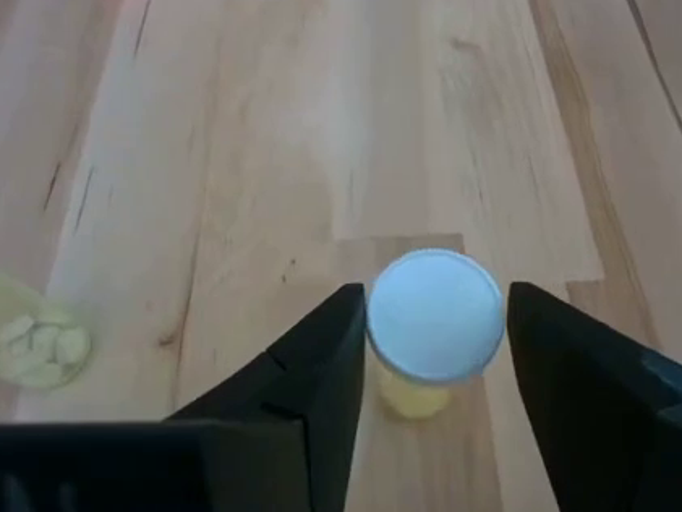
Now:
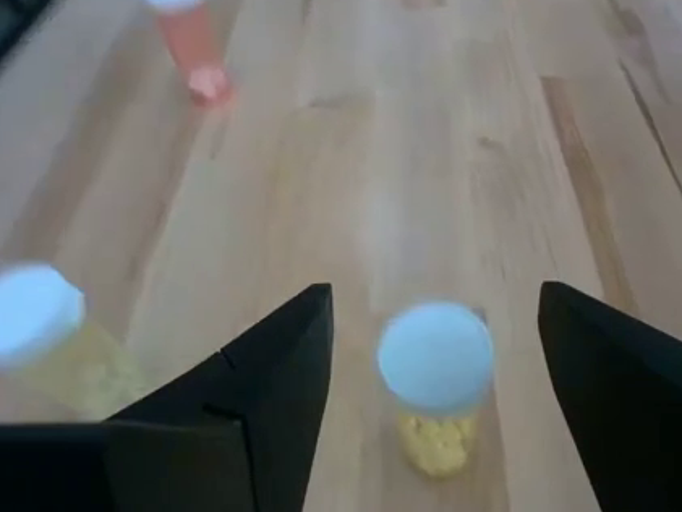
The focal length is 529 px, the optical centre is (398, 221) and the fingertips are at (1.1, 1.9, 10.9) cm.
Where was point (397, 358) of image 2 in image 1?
[385, 323]
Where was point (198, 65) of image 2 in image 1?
out of view
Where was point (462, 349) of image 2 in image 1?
[462, 313]
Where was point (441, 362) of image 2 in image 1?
[437, 327]
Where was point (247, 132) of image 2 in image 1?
[175, 24]
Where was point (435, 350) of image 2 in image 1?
[431, 314]
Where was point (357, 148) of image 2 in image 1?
[310, 48]
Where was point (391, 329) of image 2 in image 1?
[378, 283]
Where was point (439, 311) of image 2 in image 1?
[434, 263]
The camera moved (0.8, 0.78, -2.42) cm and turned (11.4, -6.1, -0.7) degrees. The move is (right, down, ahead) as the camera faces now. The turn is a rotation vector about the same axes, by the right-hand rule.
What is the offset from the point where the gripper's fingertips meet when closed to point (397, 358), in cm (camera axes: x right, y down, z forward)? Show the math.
Same point in image 1: (385, 323)
Lens distortion: small
With the camera's turn undone = (385, 323) rotated by (-11.4, 6.1, 0.7) degrees = (441, 439)
Parallax in y = 439 − 358 = 81 px
Pixels from centre = 439 − 221 = 218 px
Depth = (focal length × move down − pixels from centre × move ahead) / parallax = (529 × 0.78 − 218 × (-2.42)) / 81 = (412.62 − (-527.56)) / 81 = 940.18 / 81 = 11.6 cm
Right of the camera = (x − centre x) × depth / focal length = (397 − 398) × 11.6 / 529 = 0.0 cm
Down from the camera = (y − centre y) × depth / focal length = (358 − 221) × 11.6 / 529 = 3.0 cm
Offset = (right, down, depth) − fingertips = (0.0, 3.0, 11.6) − (1.1, 1.9, 10.9) = (-1.1, 1.1, 0.7) cm
Would the fingertips close on that exact spot? maybe
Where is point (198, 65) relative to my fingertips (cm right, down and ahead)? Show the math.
Same point in image 1: out of view, so can't triangulate
Estimated depth ≈ 27.3 cm
Right of the camera = (x − centre x) × depth / focal length = (198 − 398) × 27.3 / 529 = -10.3 cm
Down from the camera = (y − centre y) × depth / focal length = (65 − 221) × 27.3 / 529 = -8.1 cm
Offset = (right, down, depth) − fingertips = (-10.3, -8.1, 27.3) − (1.1, 1.9, 10.9) = (-11.4, -10.0, 16.4) cm
Would the fingertips close on that exact spot? no
